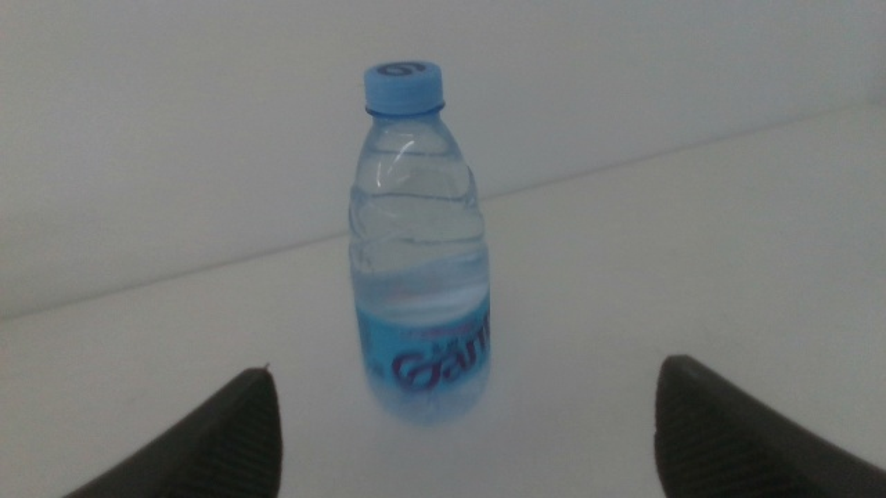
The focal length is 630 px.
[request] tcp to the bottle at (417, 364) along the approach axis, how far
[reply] 15.8 centimetres
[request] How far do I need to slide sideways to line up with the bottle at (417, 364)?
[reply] left: 1.7 centimetres
